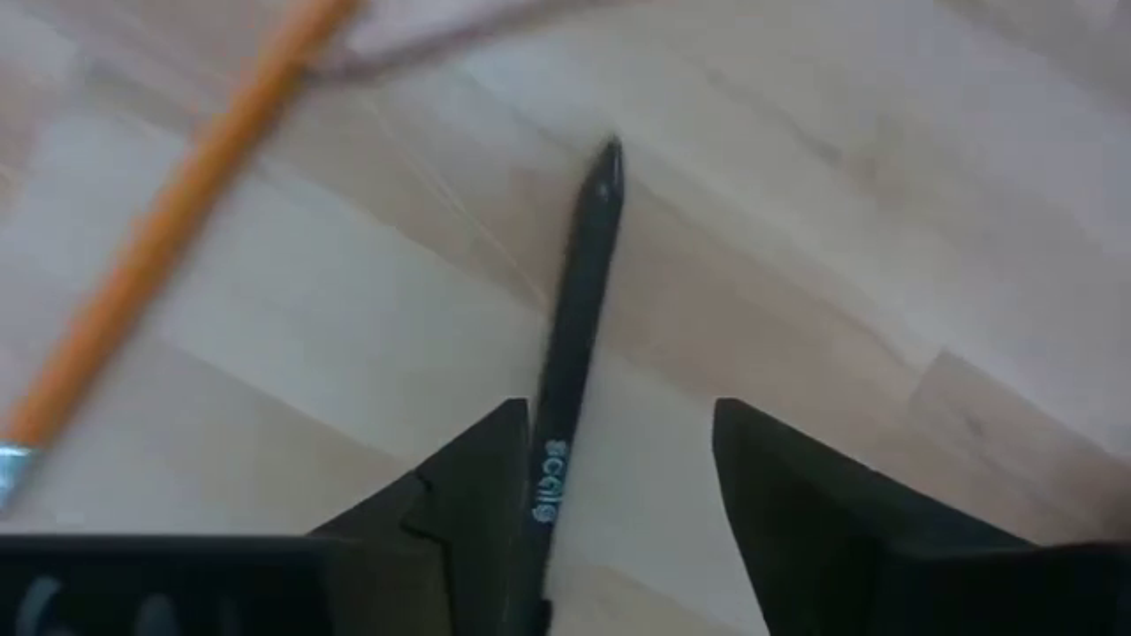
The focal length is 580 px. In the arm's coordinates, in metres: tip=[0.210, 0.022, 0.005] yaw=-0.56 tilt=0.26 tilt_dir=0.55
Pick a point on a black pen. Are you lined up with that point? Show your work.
Black pen: pixel (575, 336)
Where the gripper would land: (603, 392)
Gap right in the image ≈ -0.007 m
Gap up in the image ≈ 0.013 m
Image right, in the arm's axes = (cos(yaw), sin(yaw)) = (cos(-0.56), sin(-0.56)) = (0.847, -0.531)
Image up, in the arm's axes = (-sin(yaw), cos(yaw)) = (0.531, 0.847)
Move = gap right × image right + gap up × image up = -0.007 × (0.847, -0.531) + 0.013 × (0.531, 0.847) = (0.001, 0.015) m
New position = tip + move = (0.210, 0.022) + (0.001, 0.015) = (0.211, 0.037) m
Length of the move = √(0.001² + 0.015²) = 0.015 m
Lined up (within 0.02 m)? 0.015 < 0.02, so yes
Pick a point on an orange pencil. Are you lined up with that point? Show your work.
Orange pencil: pixel (168, 219)
Where the gripper would land: (603, 392)
Gap right in the image ≈ -0.088 m
Gap up in the image ≈ 0.038 m
Image right, in the arm's axes = (cos(yaw), sin(yaw)) = (cos(-0.56), sin(-0.56)) = (0.847, -0.531)
Image up, in the arm's axes = (-sin(yaw), cos(yaw)) = (0.531, 0.847)
Move = gap right × image right + gap up × image up = -0.088 × (0.847, -0.531) + 0.038 × (0.531, 0.847) = (-0.054, 0.079) m
New position = tip + move = (0.210, 0.022) + (-0.054, 0.079) = (0.156, 0.101) m
Length of the move = √((-0.054)² + 0.079²) = 0.096 m
Lined up (within 0.02 m)? 0.096 ≥ 0.02, so no
